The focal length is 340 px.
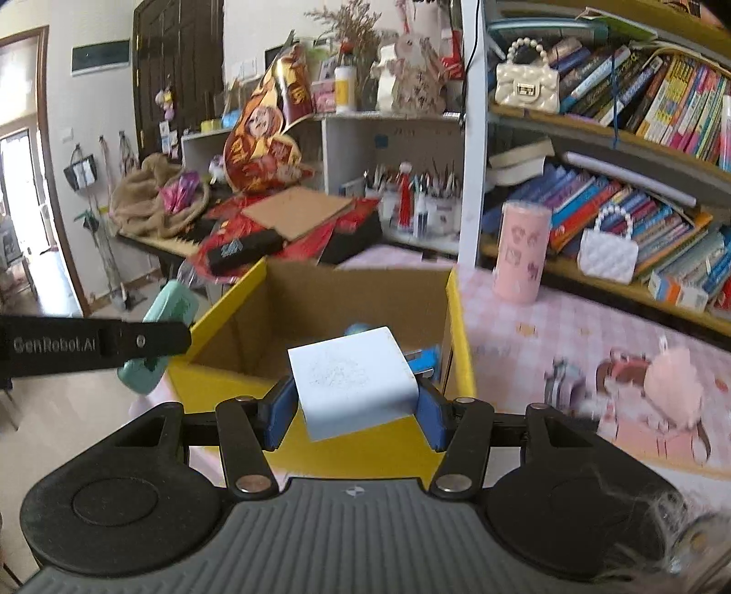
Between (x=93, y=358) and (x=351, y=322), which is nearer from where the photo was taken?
(x=93, y=358)

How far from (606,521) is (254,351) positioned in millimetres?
409

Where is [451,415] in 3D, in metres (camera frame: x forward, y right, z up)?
(0.095, 0.030, -0.033)

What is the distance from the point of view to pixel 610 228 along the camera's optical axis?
1.704ft

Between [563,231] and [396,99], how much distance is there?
429 mm

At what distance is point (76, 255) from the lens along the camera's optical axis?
181.0 centimetres

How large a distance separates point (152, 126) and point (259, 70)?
118.0cm

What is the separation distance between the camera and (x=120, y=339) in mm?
171

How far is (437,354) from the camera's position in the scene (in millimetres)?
400

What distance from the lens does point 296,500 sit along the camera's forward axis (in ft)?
0.171

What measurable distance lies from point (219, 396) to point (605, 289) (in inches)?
26.47

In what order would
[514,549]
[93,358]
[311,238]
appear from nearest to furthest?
1. [514,549]
2. [93,358]
3. [311,238]

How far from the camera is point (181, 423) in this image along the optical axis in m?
0.076

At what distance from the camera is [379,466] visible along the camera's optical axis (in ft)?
0.827

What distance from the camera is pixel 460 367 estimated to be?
25.5cm

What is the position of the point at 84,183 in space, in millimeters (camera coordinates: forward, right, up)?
(1664, -1811, 816)

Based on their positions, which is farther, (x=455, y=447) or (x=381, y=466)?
(x=381, y=466)

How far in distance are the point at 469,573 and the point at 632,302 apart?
0.716m

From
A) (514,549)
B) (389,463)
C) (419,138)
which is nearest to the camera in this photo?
(514,549)

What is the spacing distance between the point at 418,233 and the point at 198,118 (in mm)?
1409

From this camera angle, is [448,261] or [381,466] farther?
[448,261]

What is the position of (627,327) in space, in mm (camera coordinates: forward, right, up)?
(463, 491, -41)

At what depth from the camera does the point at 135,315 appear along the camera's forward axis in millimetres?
1948
